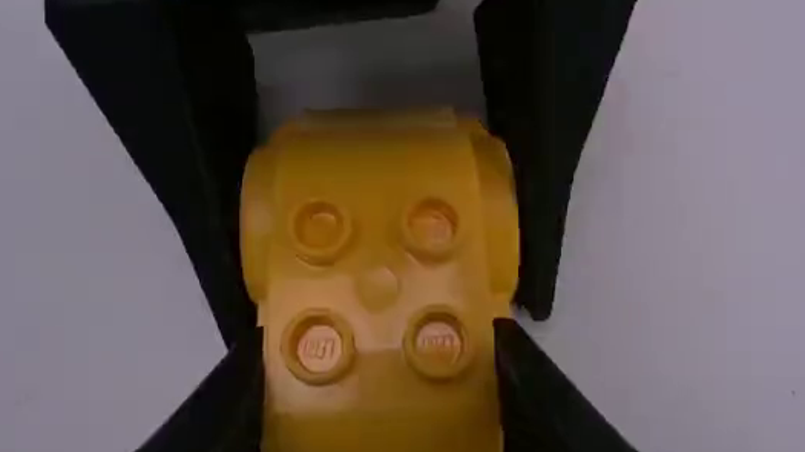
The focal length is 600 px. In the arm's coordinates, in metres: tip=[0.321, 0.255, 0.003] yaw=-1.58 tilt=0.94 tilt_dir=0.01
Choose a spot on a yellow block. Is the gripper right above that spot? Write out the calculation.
Yellow block: pixel (379, 438)
Where the gripper would land: (389, 357)
Error right in the picture ~ -0.001 m
Error up in the picture ~ -0.012 m
Picture right, in the arm's axes = (cos(yaw), sin(yaw)) = (cos(-1.58), sin(-1.58)) = (-0.009, -1.000)
Picture up, in the arm's axes = (-sin(yaw), cos(yaw)) = (1.000, -0.009)
Move = error right * picture right + error up * picture up = -0.001 * (-0.009, -1.000) + (-0.012) * (1.000, -0.009) = (-0.012, 0.001) m
New position = tip + move = (0.321, 0.255) + (-0.012, 0.001) = (0.309, 0.256) m
Length of the move = sqrt((-0.012)**2 + 0.001**2) = 0.012 m
Lined up (within 0.02 m)? 0.012 < 0.02, so yes
